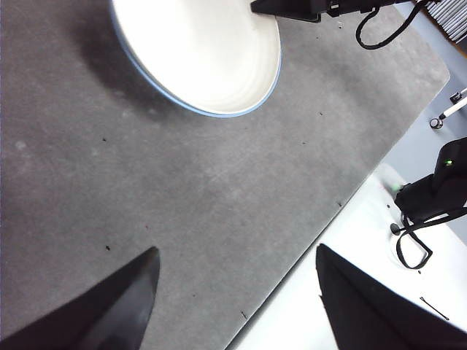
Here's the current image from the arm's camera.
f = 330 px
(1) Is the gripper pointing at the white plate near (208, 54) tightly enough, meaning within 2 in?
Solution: no
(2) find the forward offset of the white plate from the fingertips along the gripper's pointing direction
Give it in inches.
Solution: 13
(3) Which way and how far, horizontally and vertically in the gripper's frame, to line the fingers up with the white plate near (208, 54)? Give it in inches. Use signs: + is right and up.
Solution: -1, 3
